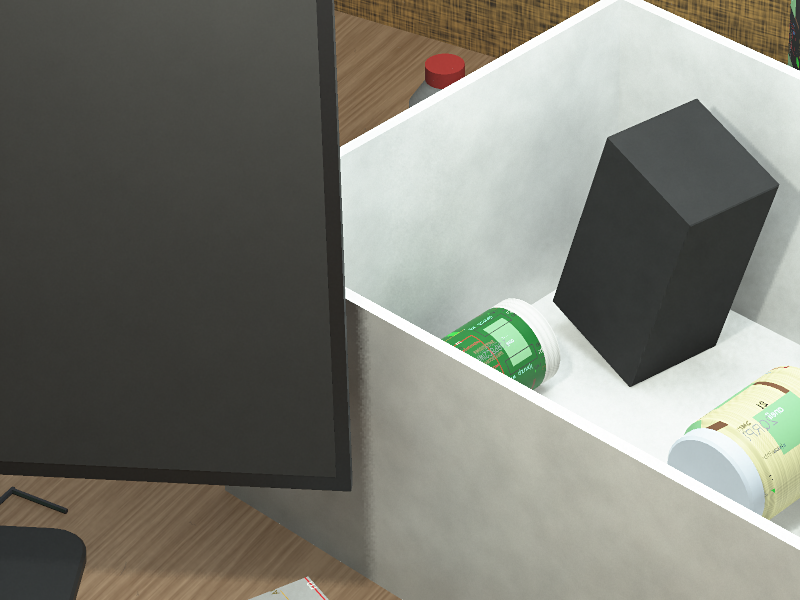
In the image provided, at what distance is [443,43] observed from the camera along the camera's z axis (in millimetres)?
2804

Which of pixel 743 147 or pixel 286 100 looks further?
pixel 743 147

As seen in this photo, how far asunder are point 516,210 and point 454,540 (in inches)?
13.84

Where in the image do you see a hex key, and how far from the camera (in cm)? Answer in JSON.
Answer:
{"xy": [32, 499], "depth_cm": 232.2}

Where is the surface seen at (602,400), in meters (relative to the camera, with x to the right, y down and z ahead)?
(0.142, 0.070, 2.398)

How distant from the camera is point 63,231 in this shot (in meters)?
2.036

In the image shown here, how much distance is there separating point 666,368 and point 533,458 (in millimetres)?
379

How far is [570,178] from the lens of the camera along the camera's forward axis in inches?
97.11

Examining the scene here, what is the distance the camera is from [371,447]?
2.181m

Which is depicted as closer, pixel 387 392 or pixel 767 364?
pixel 387 392

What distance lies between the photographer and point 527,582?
6.964 ft

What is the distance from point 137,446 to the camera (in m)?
2.124

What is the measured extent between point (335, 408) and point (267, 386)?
4.4 centimetres

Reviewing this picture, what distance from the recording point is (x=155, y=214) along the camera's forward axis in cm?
202.2

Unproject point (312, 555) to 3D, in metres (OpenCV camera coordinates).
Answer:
(-0.058, 0.169, 2.271)

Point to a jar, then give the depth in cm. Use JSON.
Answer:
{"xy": [749, 445], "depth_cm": 223.1}

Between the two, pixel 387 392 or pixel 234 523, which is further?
pixel 234 523

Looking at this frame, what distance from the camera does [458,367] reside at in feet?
6.812

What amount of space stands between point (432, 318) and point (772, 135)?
10.63 inches
